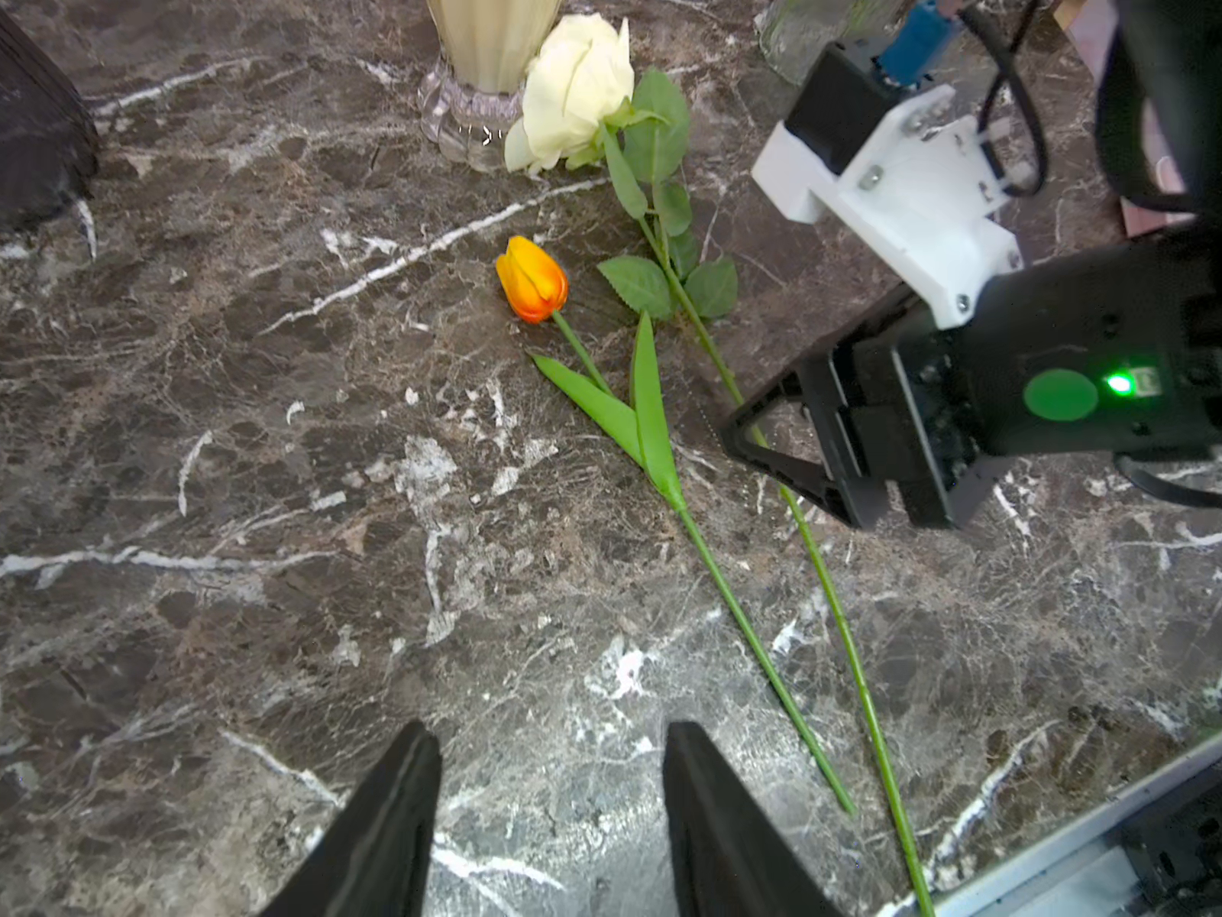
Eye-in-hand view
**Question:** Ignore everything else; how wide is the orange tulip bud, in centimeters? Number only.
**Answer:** 4.2

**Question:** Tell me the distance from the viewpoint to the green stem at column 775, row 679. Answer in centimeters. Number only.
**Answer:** 27.5

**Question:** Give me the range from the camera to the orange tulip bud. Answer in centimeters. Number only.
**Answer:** 28.4

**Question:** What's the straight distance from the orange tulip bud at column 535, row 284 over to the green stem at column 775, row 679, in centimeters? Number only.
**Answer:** 23.9

